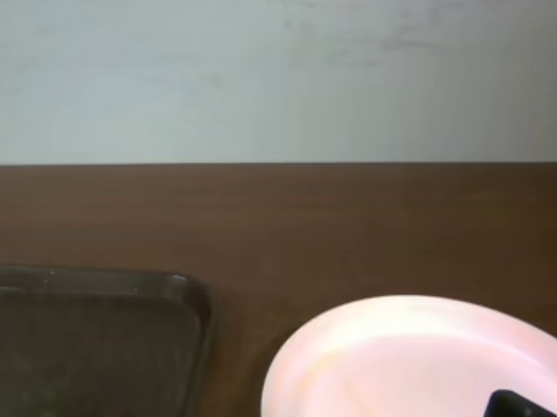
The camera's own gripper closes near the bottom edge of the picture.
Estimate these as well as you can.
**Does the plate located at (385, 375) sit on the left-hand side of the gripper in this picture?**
No

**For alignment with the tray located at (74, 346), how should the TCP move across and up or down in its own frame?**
0.106 metres to the left, then 0.157 metres down

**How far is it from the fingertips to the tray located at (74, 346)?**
Approx. 0.291 metres

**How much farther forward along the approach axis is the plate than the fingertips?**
Approx. 0.177 metres

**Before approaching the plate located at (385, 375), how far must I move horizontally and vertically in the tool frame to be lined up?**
0.094 metres to the right, then 0.144 metres down

